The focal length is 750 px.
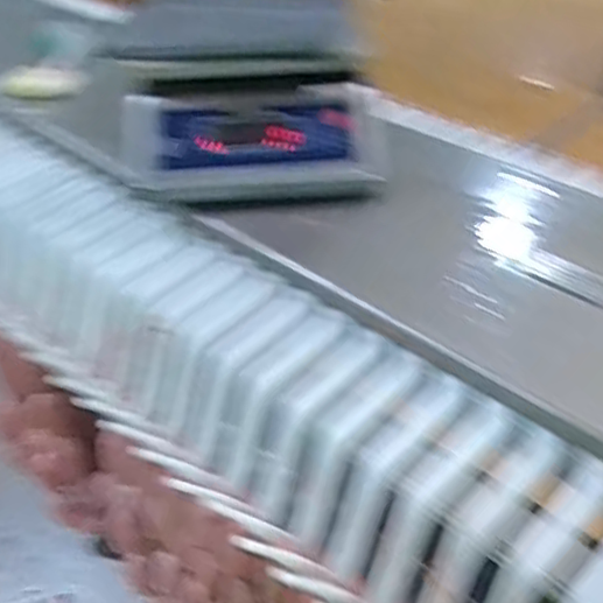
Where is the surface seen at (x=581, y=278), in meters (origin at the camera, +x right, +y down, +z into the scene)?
(0.254, -0.021, 0.678)

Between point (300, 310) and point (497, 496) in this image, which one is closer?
point (497, 496)

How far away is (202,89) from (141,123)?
69mm

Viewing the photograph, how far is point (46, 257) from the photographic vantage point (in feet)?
2.42

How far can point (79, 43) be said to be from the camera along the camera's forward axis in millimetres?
956

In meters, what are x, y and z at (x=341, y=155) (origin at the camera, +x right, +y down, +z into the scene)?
(0.037, -0.134, 0.694)

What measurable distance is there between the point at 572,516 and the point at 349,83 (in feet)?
1.50

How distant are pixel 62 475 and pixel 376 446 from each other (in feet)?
1.60

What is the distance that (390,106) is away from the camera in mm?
856

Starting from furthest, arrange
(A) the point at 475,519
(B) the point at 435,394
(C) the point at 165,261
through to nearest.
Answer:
(C) the point at 165,261 → (B) the point at 435,394 → (A) the point at 475,519

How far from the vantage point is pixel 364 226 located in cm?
71.4

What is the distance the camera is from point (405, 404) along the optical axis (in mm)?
527

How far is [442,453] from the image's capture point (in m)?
0.49

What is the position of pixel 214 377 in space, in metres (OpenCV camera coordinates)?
(-0.070, 0.061, 0.609)

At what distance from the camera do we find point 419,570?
487 mm

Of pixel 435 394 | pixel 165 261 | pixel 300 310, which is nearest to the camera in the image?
pixel 435 394

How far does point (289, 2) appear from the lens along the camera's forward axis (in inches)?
30.07

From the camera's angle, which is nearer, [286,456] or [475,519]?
[475,519]

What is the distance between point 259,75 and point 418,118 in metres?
0.26

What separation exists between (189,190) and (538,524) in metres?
0.41

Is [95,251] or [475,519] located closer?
[475,519]

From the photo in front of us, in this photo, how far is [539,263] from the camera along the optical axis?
2.270 feet

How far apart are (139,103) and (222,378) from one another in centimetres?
28.3
